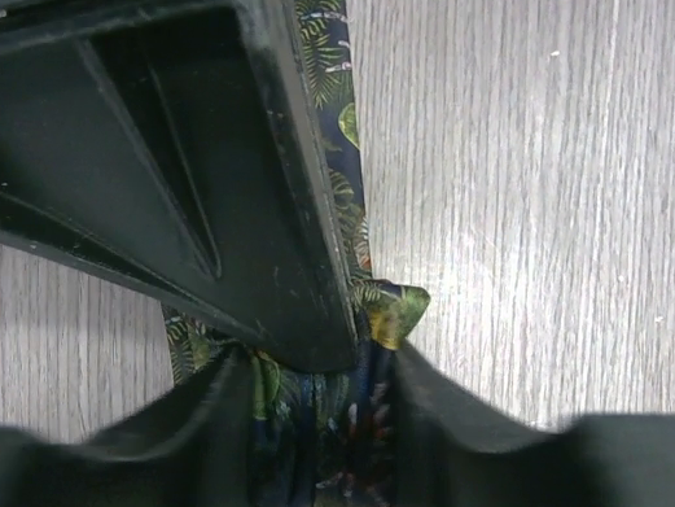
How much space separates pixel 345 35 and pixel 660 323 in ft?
0.448

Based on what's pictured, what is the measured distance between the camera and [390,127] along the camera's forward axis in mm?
166

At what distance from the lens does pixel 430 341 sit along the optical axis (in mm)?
164

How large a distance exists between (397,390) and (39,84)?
0.271 feet

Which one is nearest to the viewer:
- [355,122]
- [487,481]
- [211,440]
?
[487,481]

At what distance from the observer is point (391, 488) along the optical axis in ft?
0.369

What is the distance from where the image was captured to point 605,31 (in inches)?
6.58

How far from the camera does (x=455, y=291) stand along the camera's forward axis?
0.165 metres

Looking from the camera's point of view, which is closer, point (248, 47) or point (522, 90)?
point (248, 47)

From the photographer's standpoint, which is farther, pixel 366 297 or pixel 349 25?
pixel 349 25

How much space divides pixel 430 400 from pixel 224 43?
0.215 ft

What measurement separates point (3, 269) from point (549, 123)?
0.184 meters

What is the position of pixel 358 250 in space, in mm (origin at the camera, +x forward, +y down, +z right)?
(141, -1, 6)

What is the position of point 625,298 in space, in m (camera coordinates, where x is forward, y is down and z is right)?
(0.165, 0.015, 0.094)

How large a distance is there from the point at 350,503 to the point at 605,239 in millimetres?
116

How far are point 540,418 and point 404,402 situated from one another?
0.092 meters

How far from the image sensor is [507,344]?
16.5cm

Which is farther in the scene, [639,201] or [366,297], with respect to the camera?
[639,201]

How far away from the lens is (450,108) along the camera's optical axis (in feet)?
0.545

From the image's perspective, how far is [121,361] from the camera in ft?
0.534

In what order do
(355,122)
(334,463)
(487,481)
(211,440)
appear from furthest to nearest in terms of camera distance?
(355,122) → (334,463) → (211,440) → (487,481)

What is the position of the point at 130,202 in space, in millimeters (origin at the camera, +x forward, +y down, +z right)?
(84, -8, -34)

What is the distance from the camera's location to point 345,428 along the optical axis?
115 mm
